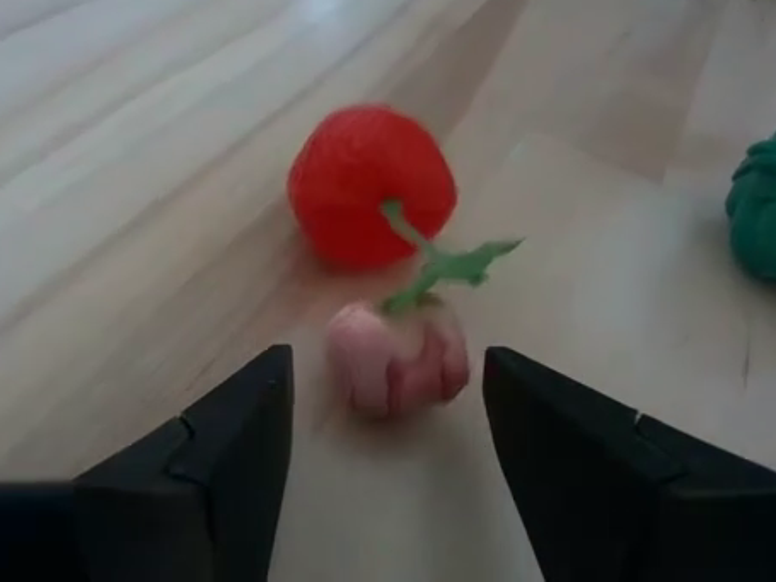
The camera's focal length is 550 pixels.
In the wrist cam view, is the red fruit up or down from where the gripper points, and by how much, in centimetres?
3.4 cm up
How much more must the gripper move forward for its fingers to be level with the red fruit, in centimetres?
approximately 2.5 cm
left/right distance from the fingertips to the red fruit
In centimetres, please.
0.3 cm left
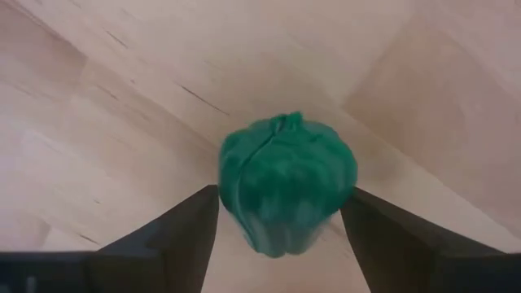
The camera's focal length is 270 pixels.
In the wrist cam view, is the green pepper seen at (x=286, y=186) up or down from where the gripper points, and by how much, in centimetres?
1.4 cm up
